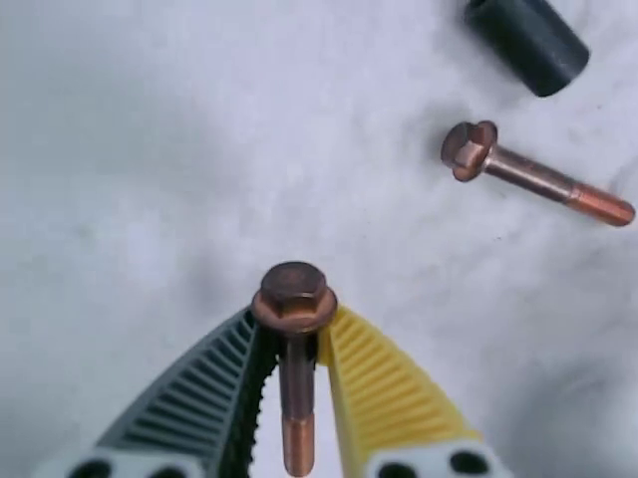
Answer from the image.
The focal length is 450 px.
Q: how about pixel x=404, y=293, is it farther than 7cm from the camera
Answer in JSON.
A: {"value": true}
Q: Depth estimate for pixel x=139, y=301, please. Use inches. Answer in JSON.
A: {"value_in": 7.1}
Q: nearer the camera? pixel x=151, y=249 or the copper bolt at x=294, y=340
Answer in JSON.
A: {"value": "copper bolt at x=294, y=340"}
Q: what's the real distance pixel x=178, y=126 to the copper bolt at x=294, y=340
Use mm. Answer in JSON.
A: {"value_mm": 78}
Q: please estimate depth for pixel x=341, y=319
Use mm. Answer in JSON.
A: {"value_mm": 115}
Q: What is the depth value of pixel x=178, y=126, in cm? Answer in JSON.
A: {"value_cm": 14.4}
